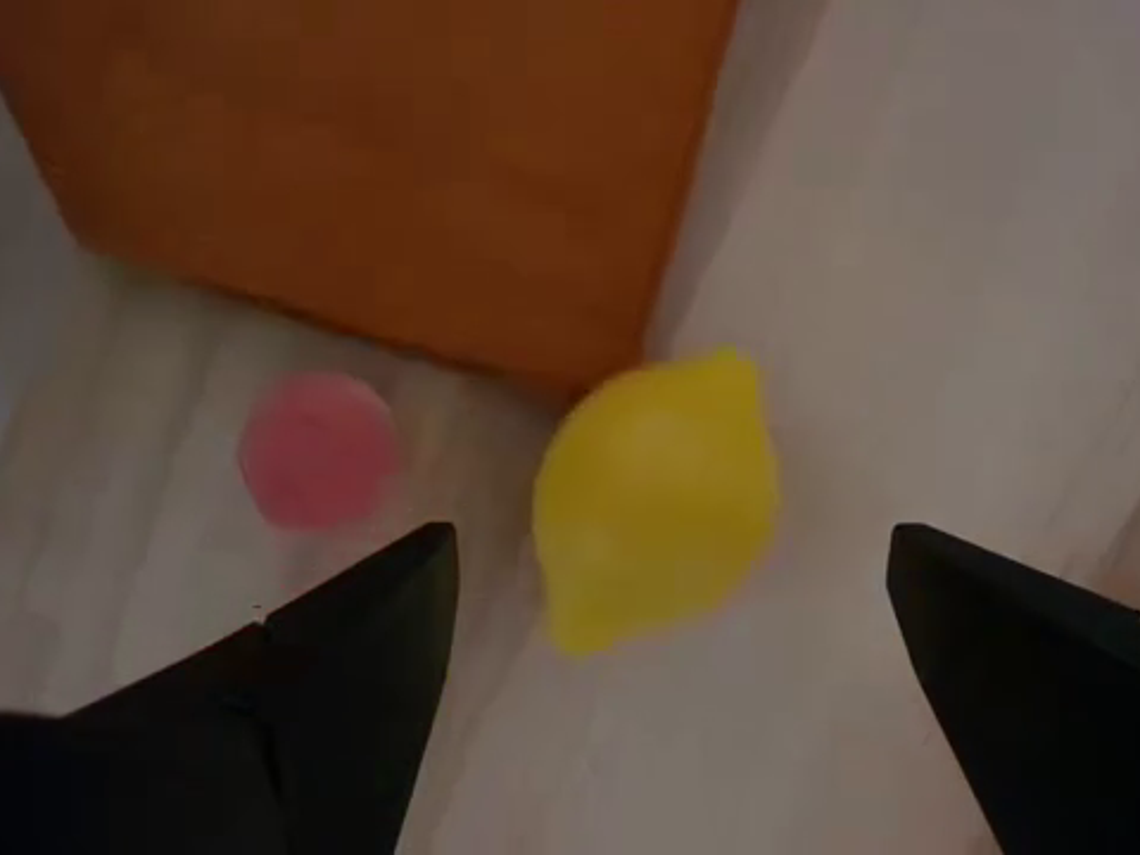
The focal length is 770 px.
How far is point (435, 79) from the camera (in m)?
0.147
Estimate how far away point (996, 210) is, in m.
0.162
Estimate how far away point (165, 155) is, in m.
0.140
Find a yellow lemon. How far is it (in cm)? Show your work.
Location: (659, 471)
Opposite edges: (627, 374), (677, 618)
Apparent size = √((677 - 627)² + (618 - 374)²) = 249 px
Physical size ≈ 4.4 cm
Distance = focal length · physical size / apparent size = 770 · 4.4 / 249 = 13.6 cm
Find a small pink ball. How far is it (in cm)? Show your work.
Location: (321, 435)
Opposite edges: (241, 451), (395, 451)
Apparent size = 395 - 241 = 154 px
Physical size ≈ 2.7 cm
Distance = focal length · physical size / apparent size = 770 · 2.7 / 154 = 13.5 cm
